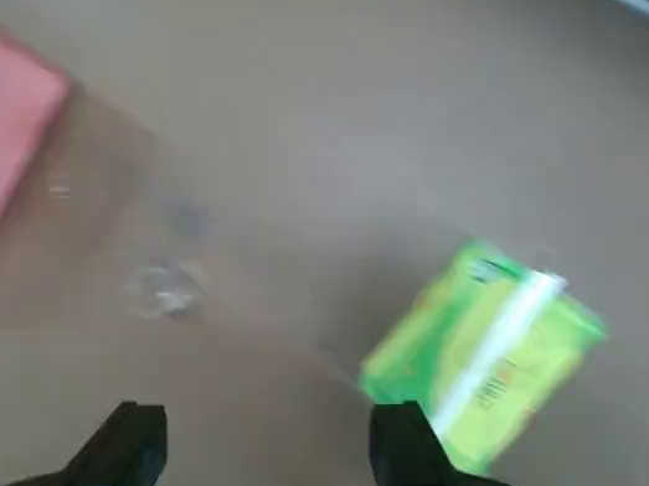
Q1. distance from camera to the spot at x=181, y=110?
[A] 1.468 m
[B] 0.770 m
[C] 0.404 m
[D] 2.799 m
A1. C

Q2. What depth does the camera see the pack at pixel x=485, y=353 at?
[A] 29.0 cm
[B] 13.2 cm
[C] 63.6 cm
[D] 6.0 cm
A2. A

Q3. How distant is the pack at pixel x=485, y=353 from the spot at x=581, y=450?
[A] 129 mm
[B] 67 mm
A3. A

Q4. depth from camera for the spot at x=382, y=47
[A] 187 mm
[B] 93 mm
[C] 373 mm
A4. C

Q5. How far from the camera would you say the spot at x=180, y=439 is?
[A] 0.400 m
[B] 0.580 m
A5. A

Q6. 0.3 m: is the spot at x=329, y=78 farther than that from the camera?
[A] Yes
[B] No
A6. A

